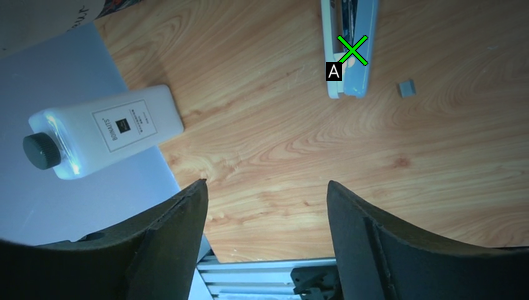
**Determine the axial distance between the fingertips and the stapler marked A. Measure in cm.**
15cm

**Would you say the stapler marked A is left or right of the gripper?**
right

